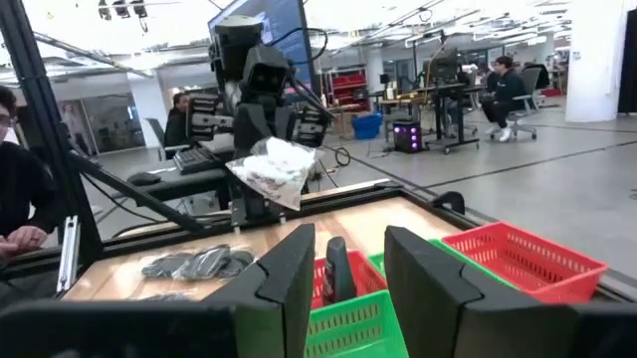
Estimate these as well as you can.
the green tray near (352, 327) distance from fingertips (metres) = 0.289
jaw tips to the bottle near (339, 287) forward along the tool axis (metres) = 0.210
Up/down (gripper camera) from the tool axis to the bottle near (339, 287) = down
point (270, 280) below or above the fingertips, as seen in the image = below
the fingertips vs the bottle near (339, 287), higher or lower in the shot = higher
